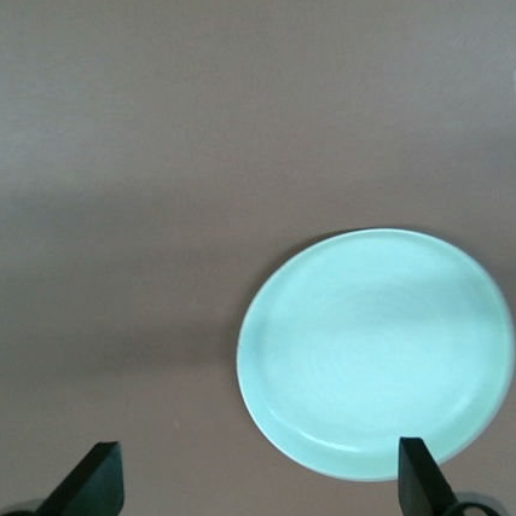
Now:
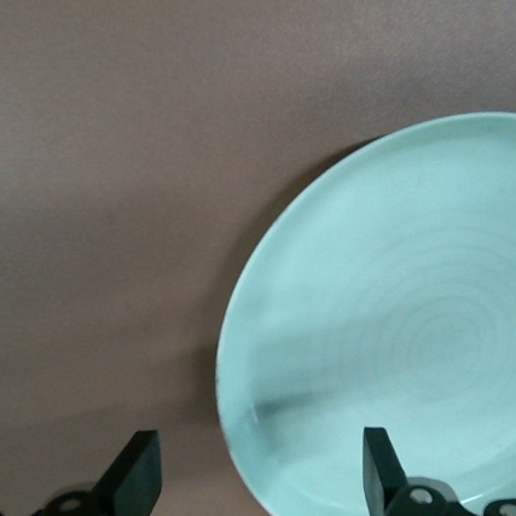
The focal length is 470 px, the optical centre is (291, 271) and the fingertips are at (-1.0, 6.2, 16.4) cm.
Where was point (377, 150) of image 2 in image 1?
[341, 238]
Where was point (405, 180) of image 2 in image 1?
[356, 255]
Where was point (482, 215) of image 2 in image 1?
[400, 279]
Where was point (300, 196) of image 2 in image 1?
[296, 256]
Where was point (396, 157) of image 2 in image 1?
[352, 243]
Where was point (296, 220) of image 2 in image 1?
[290, 267]
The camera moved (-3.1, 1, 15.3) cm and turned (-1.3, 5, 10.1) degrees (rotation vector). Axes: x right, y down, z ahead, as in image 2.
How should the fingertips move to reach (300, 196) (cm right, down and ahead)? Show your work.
Match in image 1: (296, 256)
Lens distortion: small
Without the rotation = (296, 256) rotated by (1.3, -5, -10.1) degrees = (251, 248)
Shift in y = 248 - 196 = 52 px
Pixels from centre = 248 - 271 = -23 px
Depth = (focal length * move down - pixels from centre * move ahead) / shift = (470 * 1 - (-23) * 15.3) / 52 = (470 - (-351.9)) / 52 = 821.9 / 52 = 15.8 cm
Right of the camera = (x - centre x) * depth / focal length = (300 - 291) * 15.8 / 470 = 0.3 cm
Down from the camera = (y - centre y) * depth / focal length = (196 - 271) * 15.8 / 470 = -2.5 cm
Offset = (right, down, depth) - fingertips = (0.3, -2.5, 15.8) - (-1.0, 6.2, 16.4) = (1.3, -8.7, -0.6) cm
Between the fingers? no
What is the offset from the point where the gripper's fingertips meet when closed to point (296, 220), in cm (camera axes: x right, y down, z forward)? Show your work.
Match in image 1: (290, 267)
Lens distortion: small
Without the rotation = (290, 267) rotated by (1.3, -5, -10.1) degrees = (247, 260)
Shift in x = 247 - 296 = -49 px
Pixels from centre = 247 - 291 = -44 px
Depth = (focal length * move right - pixels from centre * move ahead) / shift = (470 * (-3.1) - (-44) * 15.3) / (-49) = (-1457 - (-673.2)) / (-49) = -783.8 / (-49) = 16.0 cm
Right of the camera = (x - centre x) * depth / focal length = (296 - 291) * 16.0 / 470 = 0.2 cm
Down from the camera = (y - centre y) * depth / focal length = (220 - 271) * 16.0 / 470 = -1.7 cm
Offset = (right, down, depth) - fingertips = (0.2, -1.7, 16.0) - (-1.0, 6.2, 16.4) = (1.2, -7.9, -0.4) cm
Between the fingers? no
